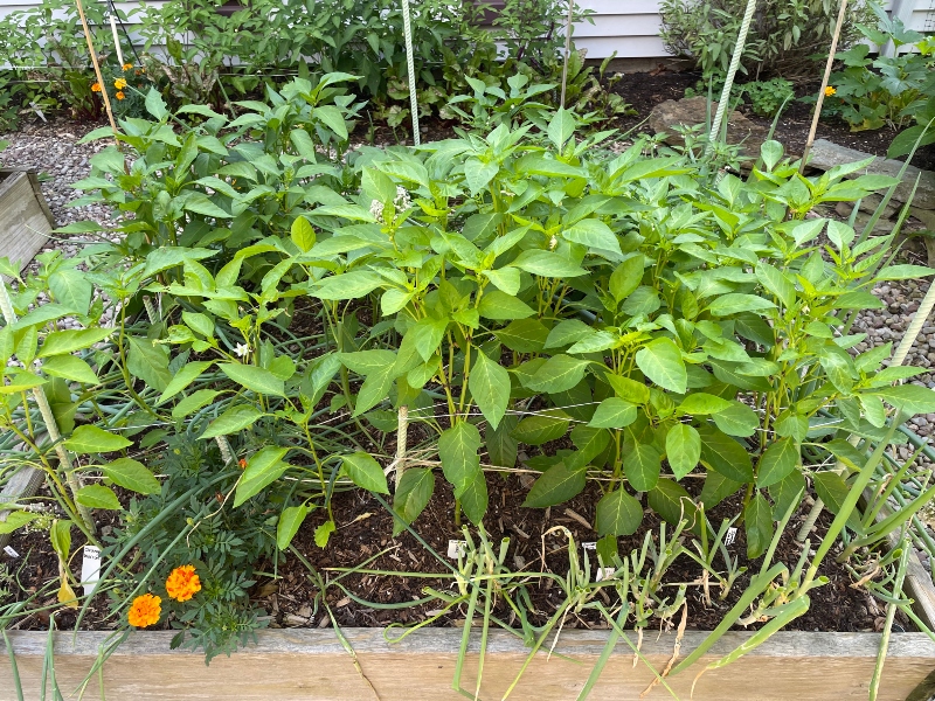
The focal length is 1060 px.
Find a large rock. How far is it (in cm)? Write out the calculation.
Location: (700, 116)
Opposite edges: (652, 110), (766, 138)
Size in the image = √((766 - 652)² + (138 - 110)²) = 117 px
True size ≈ 40.0 cm
Depth = focal length · true size / size in the image = 1060 · 40.0 / 117 = 362.4 cm
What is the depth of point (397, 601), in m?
1.704
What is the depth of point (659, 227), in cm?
162.1
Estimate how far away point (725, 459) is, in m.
1.581
